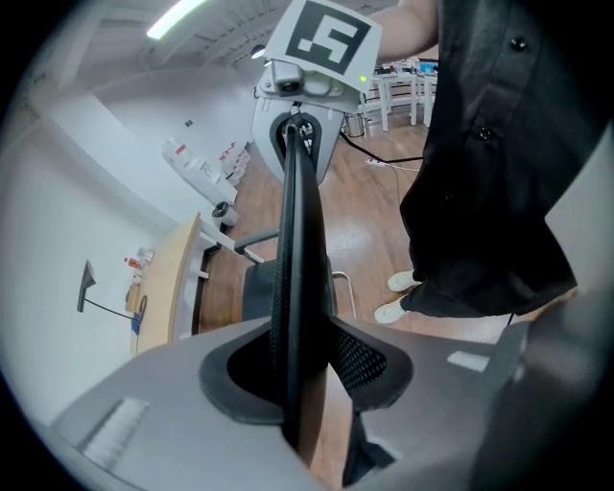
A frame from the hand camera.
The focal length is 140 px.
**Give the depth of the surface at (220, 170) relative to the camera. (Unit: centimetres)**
239.7 centimetres

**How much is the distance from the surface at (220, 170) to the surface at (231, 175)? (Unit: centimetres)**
30.5 centimetres

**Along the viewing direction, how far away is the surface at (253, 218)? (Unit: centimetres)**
181.1 centimetres

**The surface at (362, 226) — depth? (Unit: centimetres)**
117.1 centimetres

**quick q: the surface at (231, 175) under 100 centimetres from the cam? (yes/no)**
No

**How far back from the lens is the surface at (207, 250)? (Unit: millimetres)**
1800 millimetres

